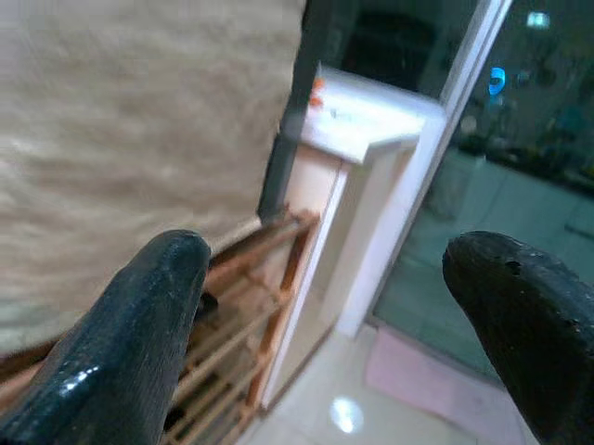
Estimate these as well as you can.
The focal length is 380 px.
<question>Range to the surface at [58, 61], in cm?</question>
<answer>21.0 centimeters</answer>
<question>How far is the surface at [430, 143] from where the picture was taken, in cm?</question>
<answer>106.0 centimeters</answer>
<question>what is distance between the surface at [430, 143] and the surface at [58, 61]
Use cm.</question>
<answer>100.1 centimeters</answer>
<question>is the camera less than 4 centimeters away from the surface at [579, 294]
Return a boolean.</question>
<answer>False</answer>
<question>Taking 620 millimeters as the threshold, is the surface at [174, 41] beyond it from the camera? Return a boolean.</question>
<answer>False</answer>
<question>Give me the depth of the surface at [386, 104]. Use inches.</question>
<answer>42.8 inches</answer>
